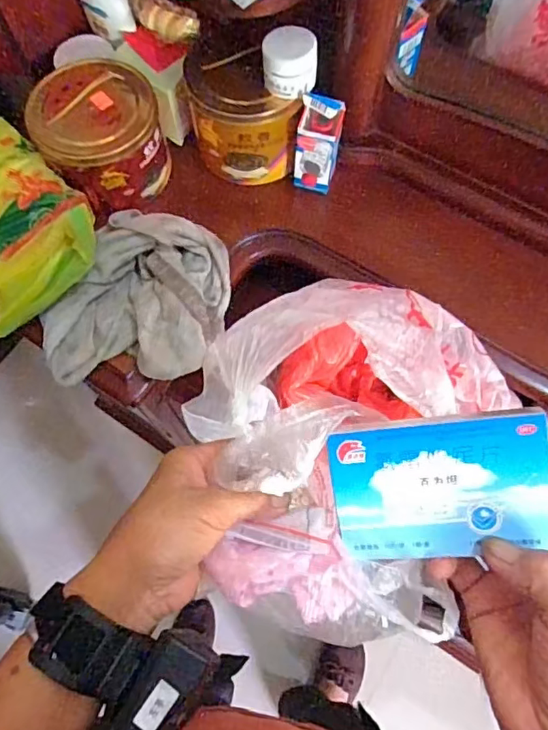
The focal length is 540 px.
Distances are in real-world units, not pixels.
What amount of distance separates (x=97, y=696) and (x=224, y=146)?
0.518 m

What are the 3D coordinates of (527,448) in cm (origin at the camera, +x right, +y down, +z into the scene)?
(13.8, 4.6, 29.4)

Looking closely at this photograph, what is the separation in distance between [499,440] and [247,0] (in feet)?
1.472

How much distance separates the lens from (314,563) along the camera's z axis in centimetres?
31.9

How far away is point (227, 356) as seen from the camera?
1.519 feet

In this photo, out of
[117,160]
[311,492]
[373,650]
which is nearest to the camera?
[311,492]

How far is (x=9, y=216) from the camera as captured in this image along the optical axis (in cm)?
53.0

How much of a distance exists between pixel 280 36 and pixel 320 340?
0.982 feet

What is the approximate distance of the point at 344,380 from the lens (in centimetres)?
62.0

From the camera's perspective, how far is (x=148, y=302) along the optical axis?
21.27 inches

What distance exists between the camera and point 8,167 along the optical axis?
0.549 meters

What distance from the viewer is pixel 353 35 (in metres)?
0.533

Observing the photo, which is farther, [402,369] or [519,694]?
[402,369]

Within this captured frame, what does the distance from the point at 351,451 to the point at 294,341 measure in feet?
0.483

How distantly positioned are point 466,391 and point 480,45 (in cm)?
50.5

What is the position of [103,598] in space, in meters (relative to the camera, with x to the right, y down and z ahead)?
(-0.091, 0.124, 0.286)

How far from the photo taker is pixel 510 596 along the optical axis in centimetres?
31.0

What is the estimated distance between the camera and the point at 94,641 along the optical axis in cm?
27.9

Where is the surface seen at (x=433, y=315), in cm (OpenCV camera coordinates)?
(15.4, -4.8, 52.1)

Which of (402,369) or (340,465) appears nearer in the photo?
(340,465)

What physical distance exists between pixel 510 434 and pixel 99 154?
49.2 centimetres

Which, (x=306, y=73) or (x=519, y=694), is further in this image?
(x=306, y=73)

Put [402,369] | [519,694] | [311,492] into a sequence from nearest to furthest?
[519,694]
[311,492]
[402,369]
